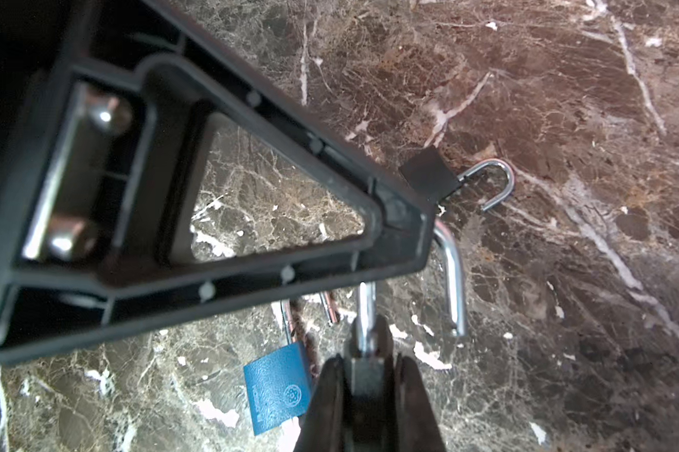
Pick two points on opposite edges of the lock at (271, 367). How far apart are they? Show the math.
Physical size ≈ 3.8 cm
Opposite edges: (244, 372), (307, 361)
Size in pixels = √((307 - 244)² + (372 - 361)²) = 64 px
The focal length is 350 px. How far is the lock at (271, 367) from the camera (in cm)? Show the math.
Depth = focal length · physical size / size in pixels = 350 · 3.8 / 64 = 20.8 cm
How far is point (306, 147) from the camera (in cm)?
7.4
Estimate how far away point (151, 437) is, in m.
0.22
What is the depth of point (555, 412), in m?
0.17
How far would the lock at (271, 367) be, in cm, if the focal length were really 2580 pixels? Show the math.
Depth = focal length · physical size / size in pixels = 2580 · 3.8 / 64 = 153.2 cm
